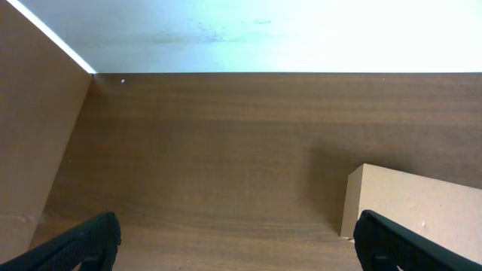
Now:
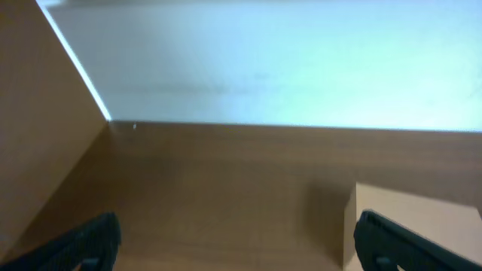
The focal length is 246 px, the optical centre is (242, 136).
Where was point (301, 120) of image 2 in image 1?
[309, 67]
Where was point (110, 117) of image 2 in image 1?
[93, 71]
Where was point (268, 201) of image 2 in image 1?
[271, 168]
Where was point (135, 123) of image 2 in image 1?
[122, 78]
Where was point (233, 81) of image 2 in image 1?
[226, 29]
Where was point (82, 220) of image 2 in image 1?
[94, 193]
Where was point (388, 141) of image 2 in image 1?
[406, 91]
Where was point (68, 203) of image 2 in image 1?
[76, 176]
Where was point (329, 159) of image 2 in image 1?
[337, 117]
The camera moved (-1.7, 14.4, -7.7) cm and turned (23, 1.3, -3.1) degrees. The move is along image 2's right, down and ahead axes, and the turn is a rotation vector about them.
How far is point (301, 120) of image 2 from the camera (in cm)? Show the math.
Same point in image 1: (309, 67)
Lens distortion: small
Without the rotation = (309, 67) rotated by (-23, -1.3, 3.1) degrees = (302, 171)
Shift in y = 171 − 120 = 51 px
Pixels from centre = 171 − 136 = 35 px
Depth = (focal length × move down − pixels from centre × move ahead) / shift = (246 × 14.4 − 35 × (-7.7)) / 51 = (3542.4 − (-269.5)) / 51 = 3811.9 / 51 = 74.7 cm
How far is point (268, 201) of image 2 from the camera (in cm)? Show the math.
Same point in image 1: (271, 168)
Lens distortion: small
Without the rotation = (271, 168) rotated by (-23, -1.3, 3.1) degrees = (264, 282)
Shift in y = 282 − 201 = 81 px
Pixels from centre = 282 − 136 = 146 px
Depth = (focal length × move down − pixels from centre × move ahead) / shift = (246 × 14.4 − 146 × (-7.7)) / 81 = (3542.4 − (-1124.2)) / 81 = 4666.6 / 81 = 57.6 cm
